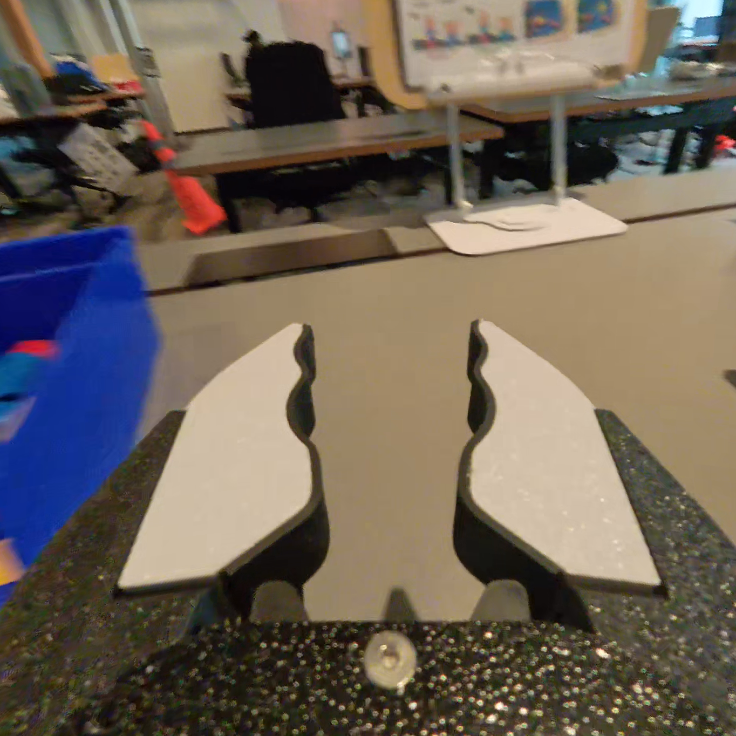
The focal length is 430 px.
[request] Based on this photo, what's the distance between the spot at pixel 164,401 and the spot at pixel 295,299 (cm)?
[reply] 17.3 cm
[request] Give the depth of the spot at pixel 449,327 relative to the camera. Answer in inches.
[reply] 15.1 in
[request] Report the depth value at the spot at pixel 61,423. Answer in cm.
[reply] 20.4 cm
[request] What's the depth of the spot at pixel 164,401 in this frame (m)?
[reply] 0.344 m
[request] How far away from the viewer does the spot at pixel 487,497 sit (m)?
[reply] 0.073 m
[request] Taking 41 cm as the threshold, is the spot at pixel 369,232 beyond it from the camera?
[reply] Yes
